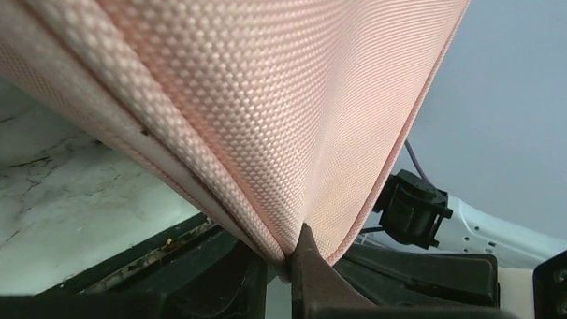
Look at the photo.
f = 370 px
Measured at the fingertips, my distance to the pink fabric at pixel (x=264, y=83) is 0.082 m.
